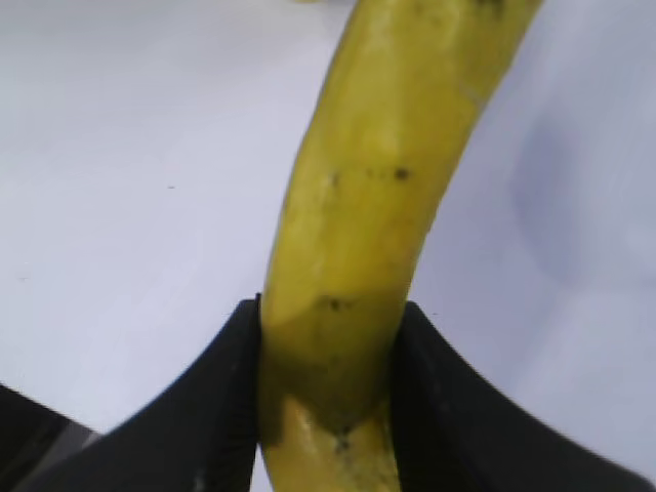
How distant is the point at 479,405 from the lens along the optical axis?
2.98 inches

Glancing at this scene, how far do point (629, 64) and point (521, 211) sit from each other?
0.323ft

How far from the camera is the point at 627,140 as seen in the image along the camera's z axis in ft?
0.945

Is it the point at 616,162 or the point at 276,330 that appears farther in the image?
the point at 616,162

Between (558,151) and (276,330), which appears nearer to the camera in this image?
(276,330)

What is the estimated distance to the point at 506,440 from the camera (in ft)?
0.218

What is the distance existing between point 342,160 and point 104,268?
0.680ft

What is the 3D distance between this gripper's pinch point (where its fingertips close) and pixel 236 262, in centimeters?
15.1

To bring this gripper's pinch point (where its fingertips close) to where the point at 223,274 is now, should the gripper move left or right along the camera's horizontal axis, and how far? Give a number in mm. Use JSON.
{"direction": "left", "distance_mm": 55}

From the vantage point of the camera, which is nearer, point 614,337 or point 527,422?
point 527,422

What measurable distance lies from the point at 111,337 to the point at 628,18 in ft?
1.054

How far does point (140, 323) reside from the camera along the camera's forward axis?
10.32 inches

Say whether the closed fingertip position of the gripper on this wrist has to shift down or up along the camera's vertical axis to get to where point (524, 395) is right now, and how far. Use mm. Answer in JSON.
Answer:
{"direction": "down", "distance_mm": 79}

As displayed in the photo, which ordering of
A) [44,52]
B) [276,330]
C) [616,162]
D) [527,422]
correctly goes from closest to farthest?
[527,422] → [276,330] → [44,52] → [616,162]

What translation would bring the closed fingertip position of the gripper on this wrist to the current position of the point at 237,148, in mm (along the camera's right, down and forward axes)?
(-45, -65, 131)

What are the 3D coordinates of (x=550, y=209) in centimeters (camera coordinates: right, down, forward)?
(12.6, -1.0, 28.9)

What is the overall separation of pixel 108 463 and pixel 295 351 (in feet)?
0.126

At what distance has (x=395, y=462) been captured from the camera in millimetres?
106

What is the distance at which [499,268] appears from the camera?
29.2 centimetres

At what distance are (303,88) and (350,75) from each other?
0.174 m

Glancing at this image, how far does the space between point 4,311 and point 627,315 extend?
1.152 feet

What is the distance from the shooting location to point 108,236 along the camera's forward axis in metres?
0.250

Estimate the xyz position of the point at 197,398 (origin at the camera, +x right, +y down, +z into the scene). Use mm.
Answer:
(-20, 26, 78)

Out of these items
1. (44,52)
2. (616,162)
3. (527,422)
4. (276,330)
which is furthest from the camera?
(616,162)

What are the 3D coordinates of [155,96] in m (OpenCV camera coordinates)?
(-0.083, -0.062, 0.241)

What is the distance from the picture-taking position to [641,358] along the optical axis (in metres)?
0.325

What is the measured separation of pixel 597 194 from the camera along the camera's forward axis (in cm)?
29.2
